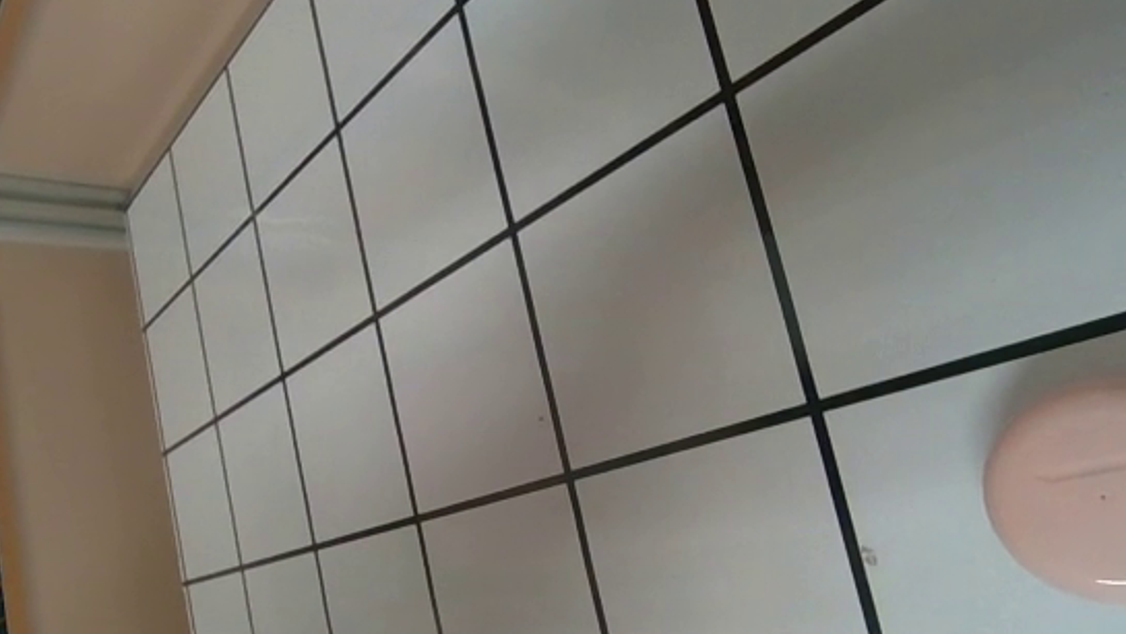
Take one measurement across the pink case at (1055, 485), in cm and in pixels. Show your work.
Physical size ≈ 4.2 cm
Opposite edges: (1055, 395), (1055, 585)
Size in pixels = 585 - 395 = 190 px
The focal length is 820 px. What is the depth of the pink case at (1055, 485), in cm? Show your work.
Depth = focal length · physical size / size in pixels = 820 · 4.2 / 190 = 18.1 cm
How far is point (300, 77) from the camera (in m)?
0.43
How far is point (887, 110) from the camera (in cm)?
21.4
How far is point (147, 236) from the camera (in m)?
0.62
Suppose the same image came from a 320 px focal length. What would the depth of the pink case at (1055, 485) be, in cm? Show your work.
Depth = focal length · physical size / size in pixels = 320 · 4.2 / 190 = 7.1 cm
